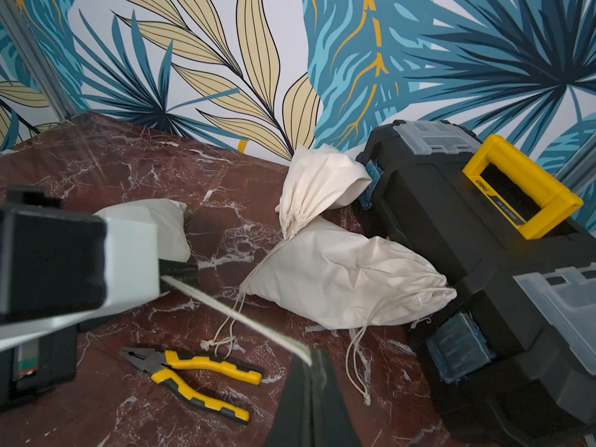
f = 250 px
z offset point (207, 178) from point (536, 30) ... 21 centimeters
further back: point (189, 162) or point (124, 323) ... point (189, 162)
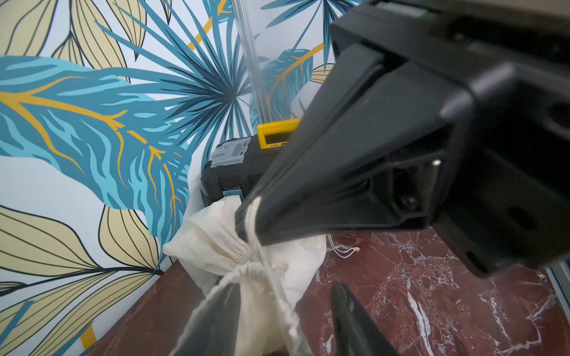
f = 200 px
z offset point (443, 261) from the drawstring at (250, 215) ... 32 centimeters
further back: point (263, 25) or point (164, 203) ... point (263, 25)
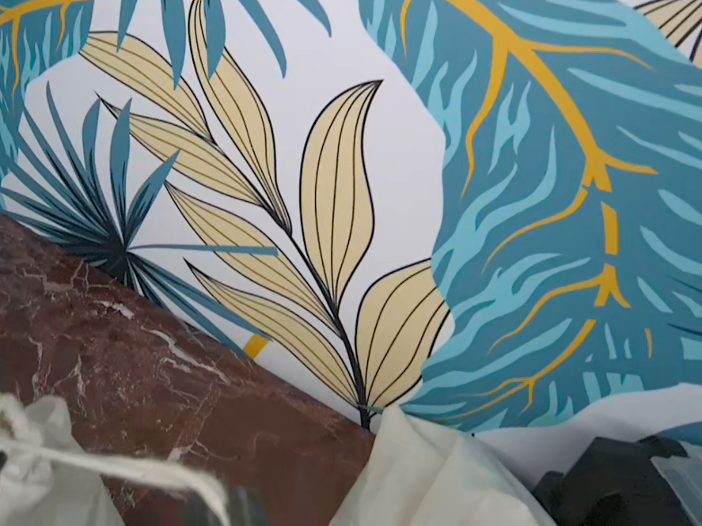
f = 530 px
z offset point (298, 371) from point (424, 34) ... 18 centimeters
further back: point (684, 342) or point (168, 361) ... point (168, 361)
